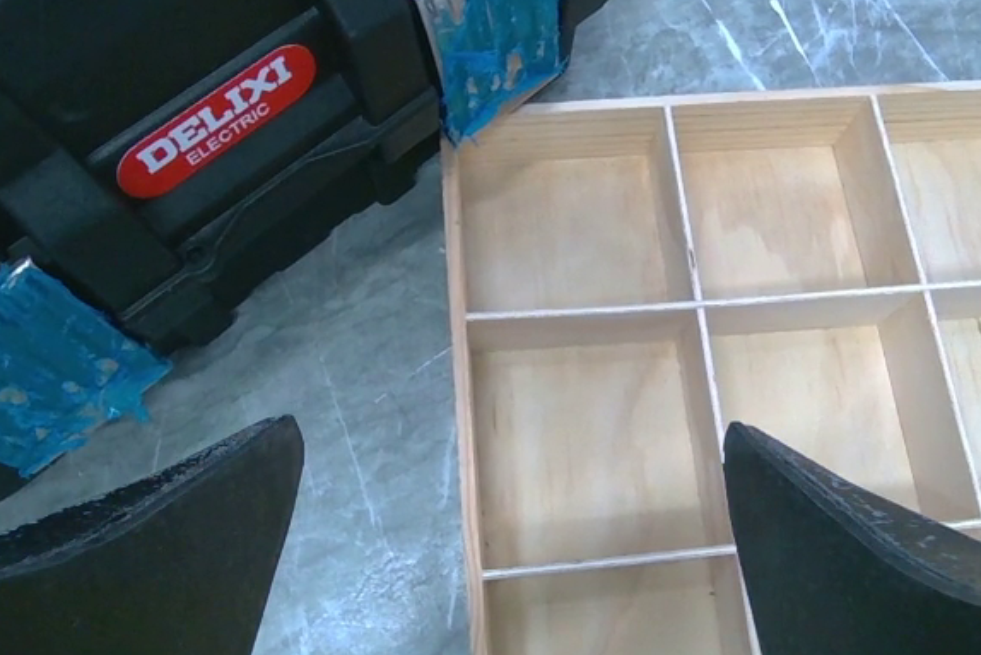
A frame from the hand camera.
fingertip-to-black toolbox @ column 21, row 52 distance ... 16.9 cm.
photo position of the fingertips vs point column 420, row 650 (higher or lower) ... Higher.
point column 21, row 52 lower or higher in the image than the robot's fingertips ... Higher.
